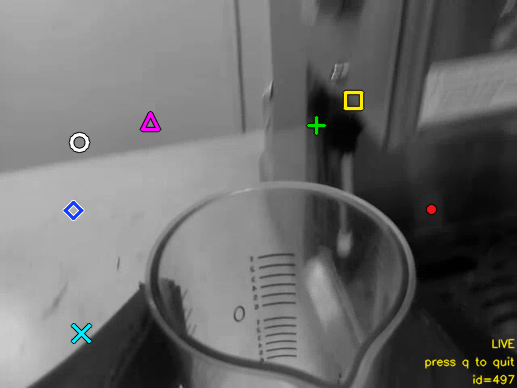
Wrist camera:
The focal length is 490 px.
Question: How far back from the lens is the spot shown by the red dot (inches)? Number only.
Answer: 16.3

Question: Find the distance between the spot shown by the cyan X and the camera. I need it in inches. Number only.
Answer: 17.0

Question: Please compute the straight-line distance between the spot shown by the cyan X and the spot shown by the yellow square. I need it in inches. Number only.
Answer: 12.5

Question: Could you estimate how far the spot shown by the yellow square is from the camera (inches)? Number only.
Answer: 10.1

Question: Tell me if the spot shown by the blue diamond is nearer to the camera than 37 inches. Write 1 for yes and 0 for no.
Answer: 1

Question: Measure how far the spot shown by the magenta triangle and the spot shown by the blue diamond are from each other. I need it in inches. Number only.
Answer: 20.1

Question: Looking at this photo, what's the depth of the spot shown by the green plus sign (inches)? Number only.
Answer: 13.7

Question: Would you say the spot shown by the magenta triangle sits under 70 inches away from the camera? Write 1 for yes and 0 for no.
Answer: 1

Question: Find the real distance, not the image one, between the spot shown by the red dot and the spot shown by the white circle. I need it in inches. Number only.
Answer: 32.3

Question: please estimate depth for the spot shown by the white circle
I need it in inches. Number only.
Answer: 40.5

